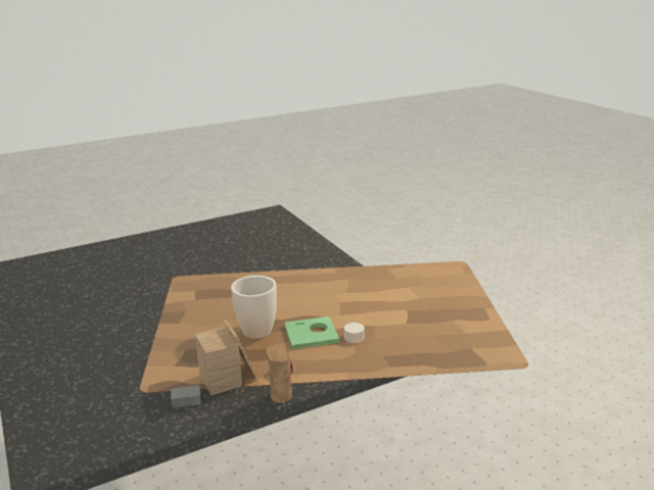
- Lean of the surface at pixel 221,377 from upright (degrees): 0 deg
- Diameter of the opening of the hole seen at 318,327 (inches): 1.4 in
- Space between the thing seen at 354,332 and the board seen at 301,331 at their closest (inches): 0.5 in
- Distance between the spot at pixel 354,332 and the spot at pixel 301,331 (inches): 4.0 in
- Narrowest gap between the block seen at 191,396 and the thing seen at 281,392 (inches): 4.4 in
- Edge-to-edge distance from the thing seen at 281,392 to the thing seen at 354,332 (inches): 7.0 in
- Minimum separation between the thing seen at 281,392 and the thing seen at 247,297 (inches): 6.0 in
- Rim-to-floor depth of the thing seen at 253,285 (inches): 3.6 in
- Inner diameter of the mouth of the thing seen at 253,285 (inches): 3.0 in
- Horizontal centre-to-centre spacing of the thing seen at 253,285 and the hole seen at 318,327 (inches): 4.6 in
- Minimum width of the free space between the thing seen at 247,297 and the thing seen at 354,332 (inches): 5.2 in
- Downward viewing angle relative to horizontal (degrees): 24 deg
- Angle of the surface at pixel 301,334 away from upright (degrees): 90 deg
